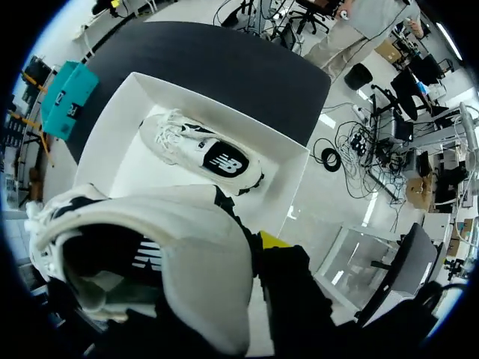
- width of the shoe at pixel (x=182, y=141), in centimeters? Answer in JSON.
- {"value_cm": 8}
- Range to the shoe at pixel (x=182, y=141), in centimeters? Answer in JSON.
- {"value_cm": 26}
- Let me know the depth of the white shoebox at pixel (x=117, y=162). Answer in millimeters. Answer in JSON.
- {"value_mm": 307}
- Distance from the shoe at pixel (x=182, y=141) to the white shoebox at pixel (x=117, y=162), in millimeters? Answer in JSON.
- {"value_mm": 223}
